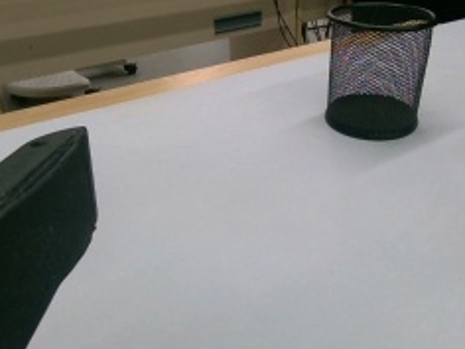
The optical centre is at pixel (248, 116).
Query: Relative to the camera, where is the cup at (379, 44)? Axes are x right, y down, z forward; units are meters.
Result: 0.099, -0.055, 0.327
